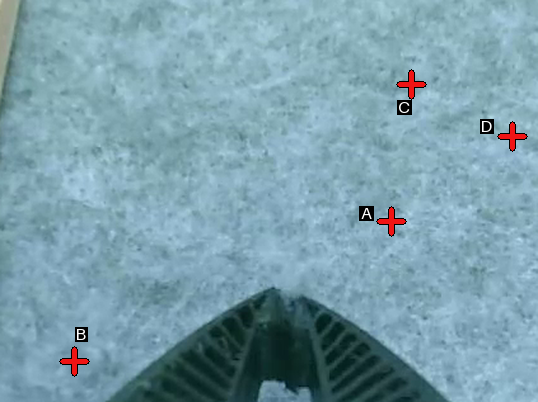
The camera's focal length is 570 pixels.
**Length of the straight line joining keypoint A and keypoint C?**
~3.8 cm.

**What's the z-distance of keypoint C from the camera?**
~15.2 cm.

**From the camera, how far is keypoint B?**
~14.0 cm.

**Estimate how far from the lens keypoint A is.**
~14.5 cm.

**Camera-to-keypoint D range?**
~14.7 cm.

